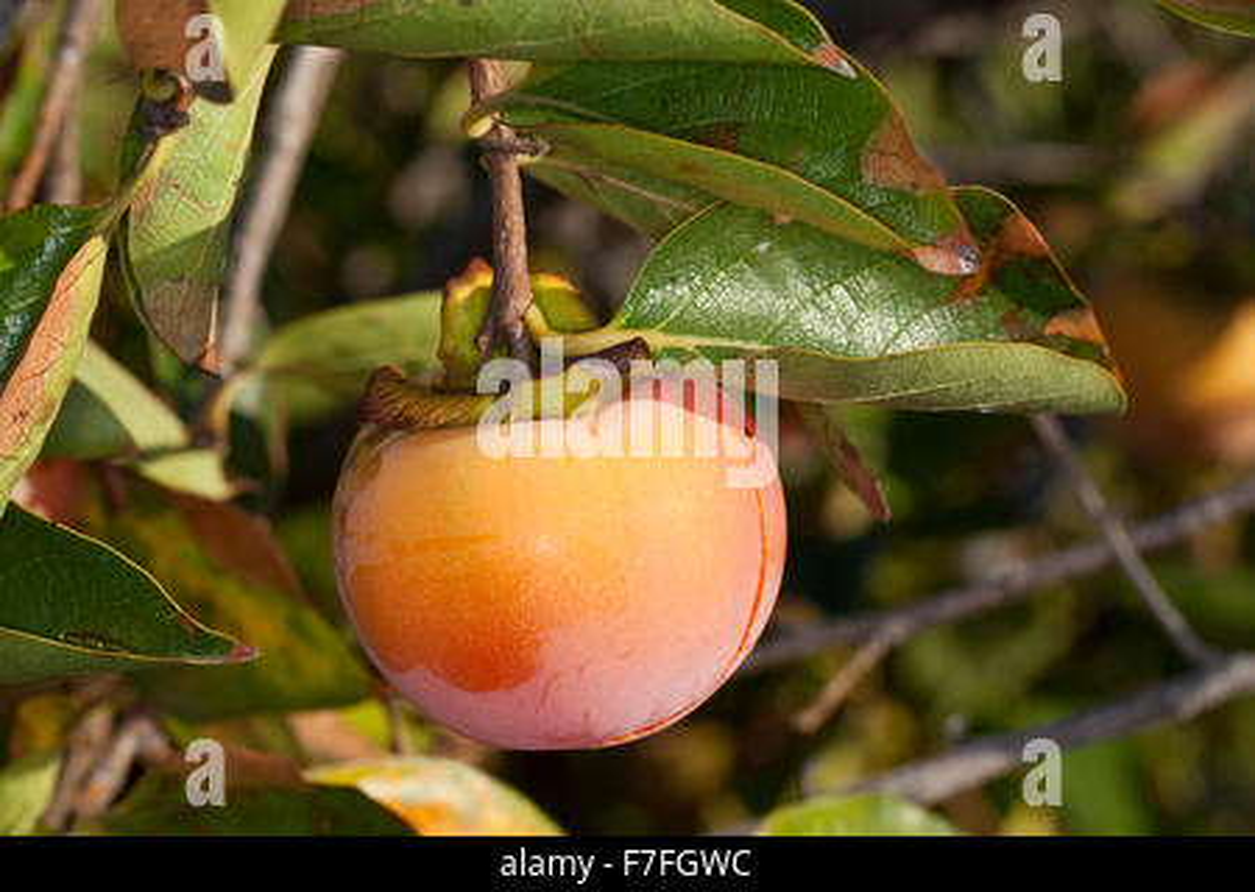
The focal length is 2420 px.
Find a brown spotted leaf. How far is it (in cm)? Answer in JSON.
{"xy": [871, 313], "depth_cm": 39.2}
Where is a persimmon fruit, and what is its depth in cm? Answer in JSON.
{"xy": [561, 567], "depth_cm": 37.3}
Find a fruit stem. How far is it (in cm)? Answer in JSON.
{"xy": [503, 229], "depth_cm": 37.4}
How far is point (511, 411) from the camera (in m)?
0.383
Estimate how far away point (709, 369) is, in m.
0.395
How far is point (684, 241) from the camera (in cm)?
39.1
